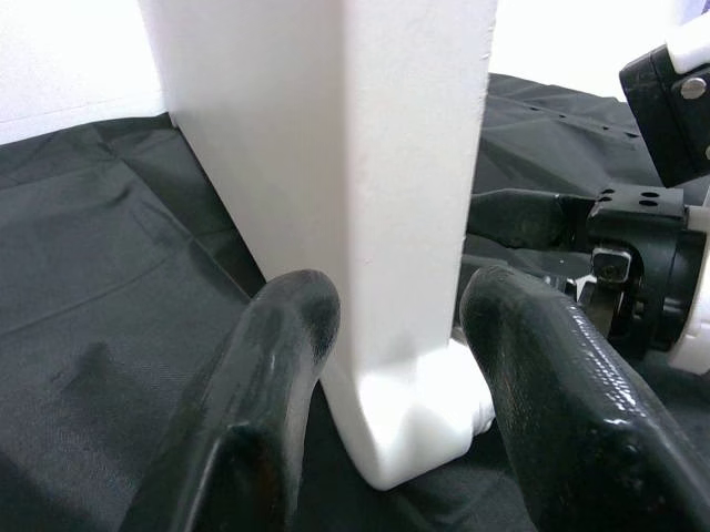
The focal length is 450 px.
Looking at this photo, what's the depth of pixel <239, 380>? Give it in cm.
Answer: 6.2
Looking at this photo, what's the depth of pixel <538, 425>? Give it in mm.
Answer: 67
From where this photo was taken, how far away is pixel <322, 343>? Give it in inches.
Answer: 3.7
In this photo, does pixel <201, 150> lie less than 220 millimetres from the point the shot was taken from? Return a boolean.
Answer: false
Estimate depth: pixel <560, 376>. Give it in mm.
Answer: 63
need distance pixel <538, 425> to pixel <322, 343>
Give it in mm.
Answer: 44
